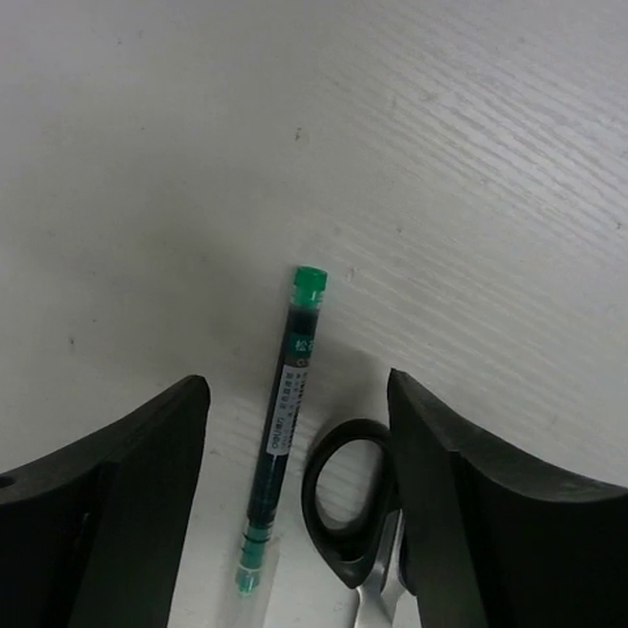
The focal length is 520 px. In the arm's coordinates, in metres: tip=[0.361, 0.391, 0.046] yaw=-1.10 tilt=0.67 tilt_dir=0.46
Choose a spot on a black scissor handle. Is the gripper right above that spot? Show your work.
Black scissor handle: at (352, 504)
Spot straight below the gripper: (298, 375)
Offset right in the picture ~ 0.017 m
Offset up in the picture ~ -0.049 m
Picture right, in the arm's axes = (cos(yaw), sin(yaw)) = (cos(-1.10), sin(-1.10)) = (0.454, -0.891)
Picture up, in the arm's axes = (-sin(yaw), cos(yaw)) = (0.891, 0.454)
Move = offset right * picture right + offset up * picture up = 0.017 * (0.454, -0.891) + (-0.049) * (0.891, 0.454) = (-0.036, -0.037) m
New position = tip + move = (0.361, 0.391) + (-0.036, -0.037) = (0.325, 0.354) m
Length of the move = sqrt((-0.036)**2 + (-0.037)**2) = 0.052 m
Lined up (within 0.02 m)? 0.052 >= 0.02, so no
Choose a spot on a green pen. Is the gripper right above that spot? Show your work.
Green pen: at (284, 419)
Spot straight below the gripper: (298, 375)
Offset right in the picture ~ -0.005 m
Offset up in the picture ~ -0.014 m
Picture right, in the arm's axes = (cos(yaw), sin(yaw)) = (cos(-1.10), sin(-1.10)) = (0.454, -0.891)
Picture up, in the arm's axes = (-sin(yaw), cos(yaw)) = (0.891, 0.454)
Move = offset right * picture right + offset up * picture up = -0.005 * (0.454, -0.891) + (-0.014) * (0.891, 0.454) = (-0.015, -0.002) m
New position = tip + move = (0.361, 0.391) + (-0.015, -0.002) = (0.346, 0.389) m
Length of the move = sqrt((-0.015)**2 + (-0.002)**2) = 0.015 m
Lined up (within 0.02 m)? 0.015 < 0.02, so yes
